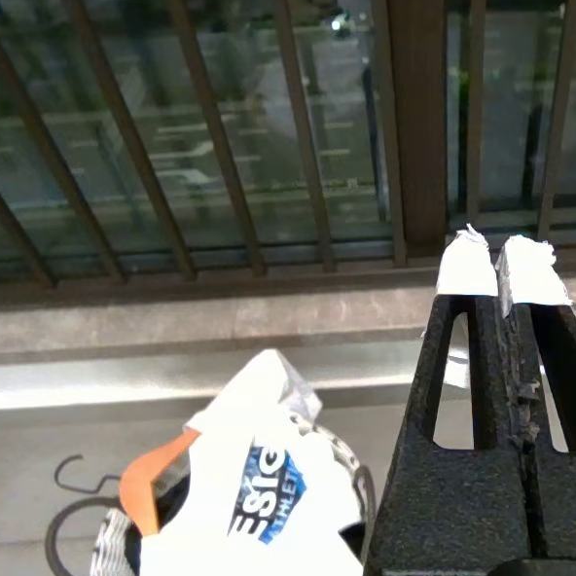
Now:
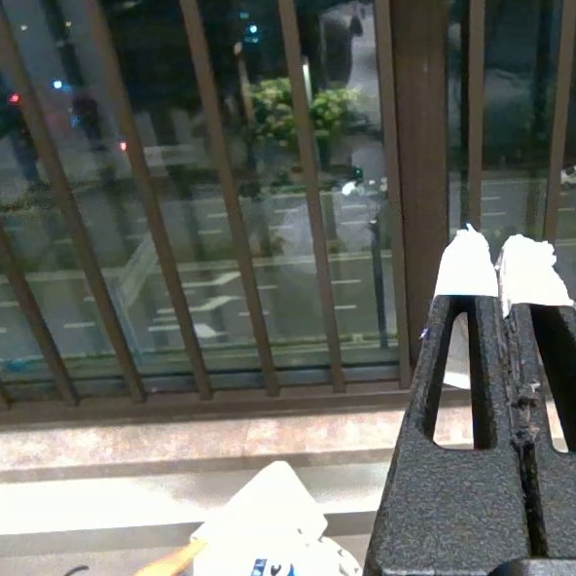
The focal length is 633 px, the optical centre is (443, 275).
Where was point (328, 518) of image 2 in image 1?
[322, 395]
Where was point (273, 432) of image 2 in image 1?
[263, 312]
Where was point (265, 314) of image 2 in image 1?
[244, 188]
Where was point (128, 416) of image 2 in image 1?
[111, 297]
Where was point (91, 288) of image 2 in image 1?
[49, 164]
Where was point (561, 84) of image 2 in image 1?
out of view
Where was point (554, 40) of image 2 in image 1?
out of view
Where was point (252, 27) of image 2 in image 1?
out of view
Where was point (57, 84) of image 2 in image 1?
out of view
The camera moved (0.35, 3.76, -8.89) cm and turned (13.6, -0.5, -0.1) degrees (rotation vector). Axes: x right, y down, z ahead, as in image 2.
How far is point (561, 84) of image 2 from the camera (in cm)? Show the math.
Same point in image 1: out of view, so can't triangulate
Depth by eye ≈ 90.7 cm
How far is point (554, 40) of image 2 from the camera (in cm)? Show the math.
Same point in image 1: out of view, so can't triangulate
Depth by eye ≈ 88.2 cm
